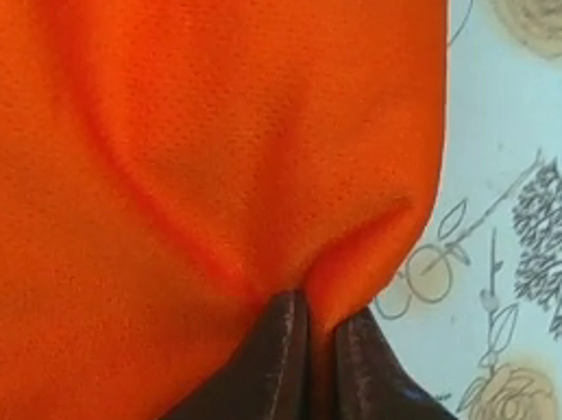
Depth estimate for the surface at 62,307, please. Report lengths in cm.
13.9 cm or so.

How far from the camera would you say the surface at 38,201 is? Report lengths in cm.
It's about 13.6 cm away.

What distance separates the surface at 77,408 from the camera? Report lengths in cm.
The surface at 77,408 sits about 14.2 cm away.

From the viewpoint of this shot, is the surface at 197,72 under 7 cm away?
No

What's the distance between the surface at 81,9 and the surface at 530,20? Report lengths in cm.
Best guess: 10.8 cm.

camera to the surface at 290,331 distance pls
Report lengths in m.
0.124 m or so.

